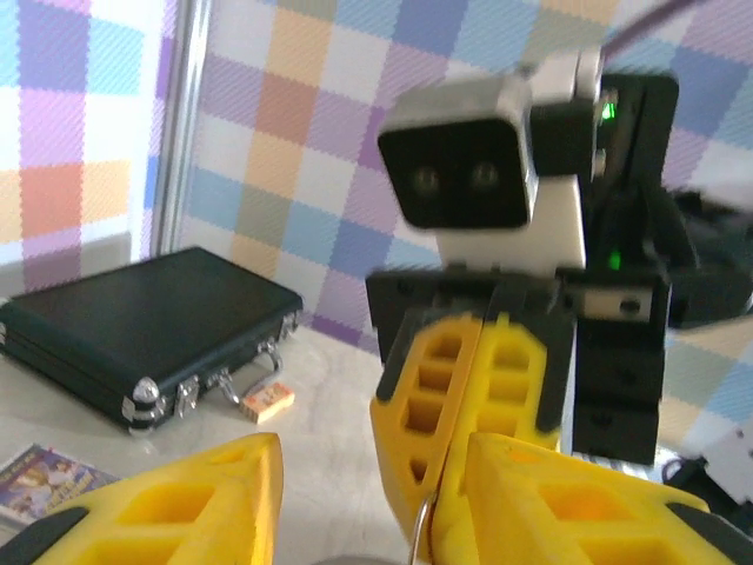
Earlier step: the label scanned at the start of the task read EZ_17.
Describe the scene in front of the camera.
A robot arm with yellow and black gripper fingers reaches over a pale tabletop, with another pair of yellow fingers close to the camera. A black case with a handle, a small orange box and a flat item with a colorful picture lie on the left. A multicolored checkered covering fills the background.
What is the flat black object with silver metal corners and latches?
A hard-sided briefcase
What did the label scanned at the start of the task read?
EZ_17
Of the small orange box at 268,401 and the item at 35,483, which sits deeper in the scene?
The small orange box.
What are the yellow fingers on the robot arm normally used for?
Gripping and holding objects
